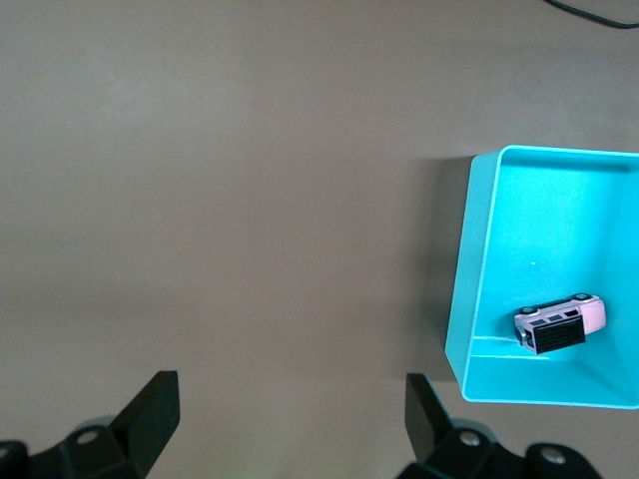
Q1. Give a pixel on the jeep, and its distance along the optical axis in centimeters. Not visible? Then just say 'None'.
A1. 561,322, 52.2 cm

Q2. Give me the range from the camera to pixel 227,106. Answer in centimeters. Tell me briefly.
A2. Looks like 49.9 cm.

